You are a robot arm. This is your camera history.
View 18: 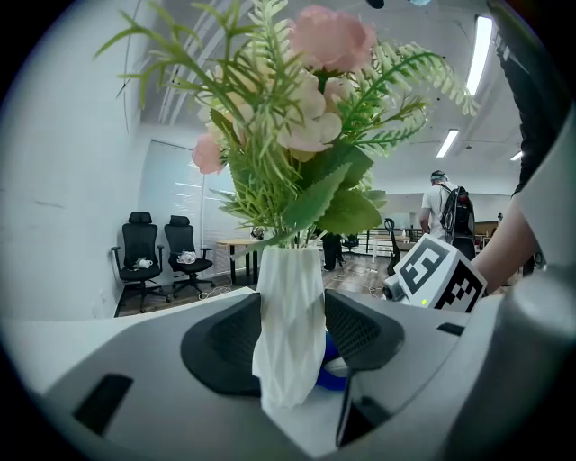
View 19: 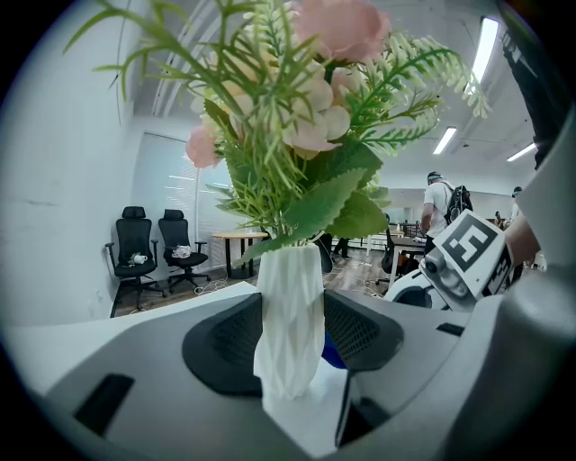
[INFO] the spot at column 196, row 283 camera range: 181 centimeters
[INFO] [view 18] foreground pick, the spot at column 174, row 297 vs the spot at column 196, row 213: the spot at column 174, row 297
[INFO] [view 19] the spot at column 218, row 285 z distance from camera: 184 centimeters
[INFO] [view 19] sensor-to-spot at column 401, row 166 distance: 339 centimeters
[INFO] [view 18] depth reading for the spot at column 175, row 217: 177 centimeters
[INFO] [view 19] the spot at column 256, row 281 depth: 213 centimeters
